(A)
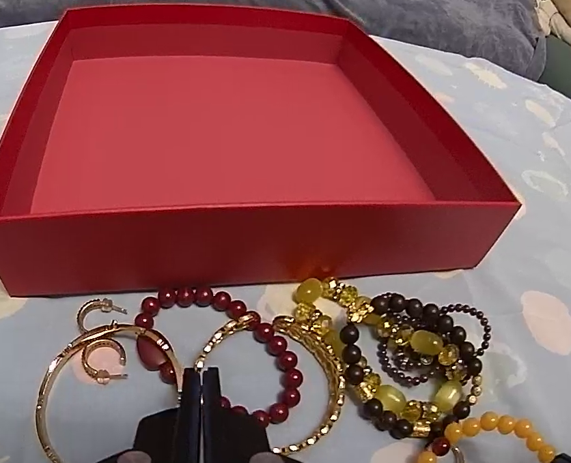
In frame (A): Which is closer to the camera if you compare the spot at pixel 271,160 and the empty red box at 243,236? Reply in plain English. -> I'd say the empty red box at 243,236.
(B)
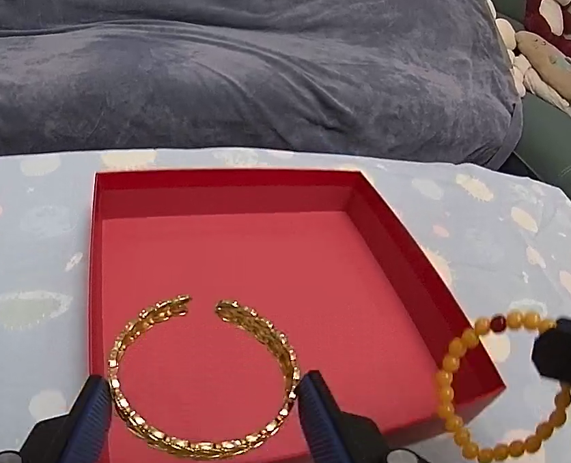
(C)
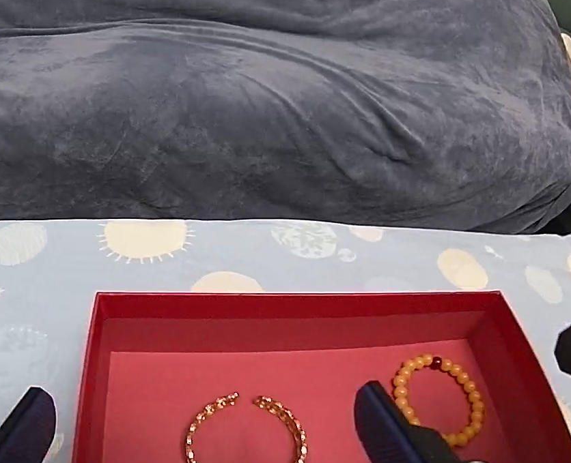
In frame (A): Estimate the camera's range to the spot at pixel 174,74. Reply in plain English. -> It's 30.2 centimetres away.
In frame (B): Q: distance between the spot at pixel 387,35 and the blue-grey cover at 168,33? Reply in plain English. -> I'd say 65.8 centimetres.
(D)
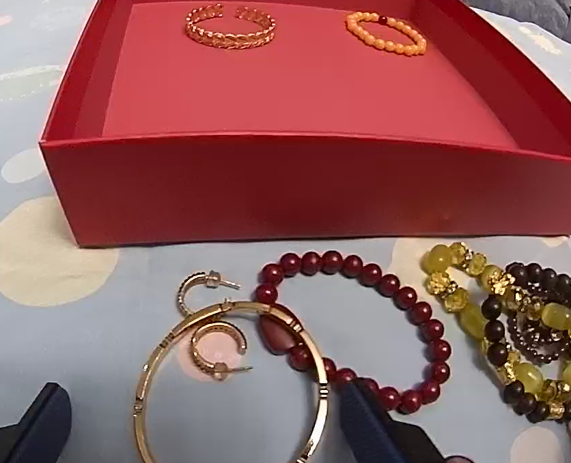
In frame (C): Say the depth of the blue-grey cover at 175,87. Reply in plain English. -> The camera is 65.8 centimetres from the blue-grey cover at 175,87.
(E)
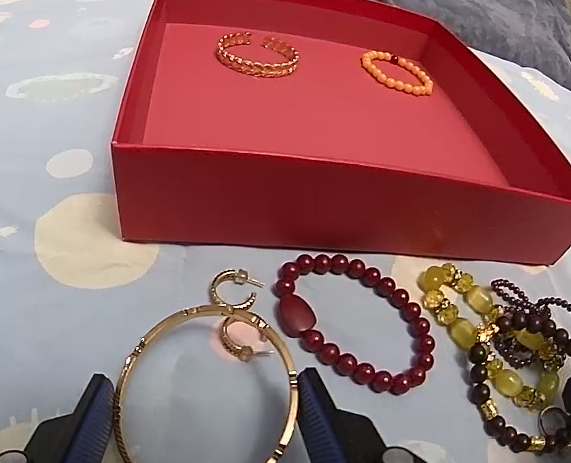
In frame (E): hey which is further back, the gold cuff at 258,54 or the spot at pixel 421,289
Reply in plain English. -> It's the gold cuff at 258,54.
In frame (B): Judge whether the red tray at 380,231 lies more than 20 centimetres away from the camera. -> yep
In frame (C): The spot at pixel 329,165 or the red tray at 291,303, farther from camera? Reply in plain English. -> It's the spot at pixel 329,165.
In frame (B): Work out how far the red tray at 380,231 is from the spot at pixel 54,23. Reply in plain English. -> approx 109.5 centimetres
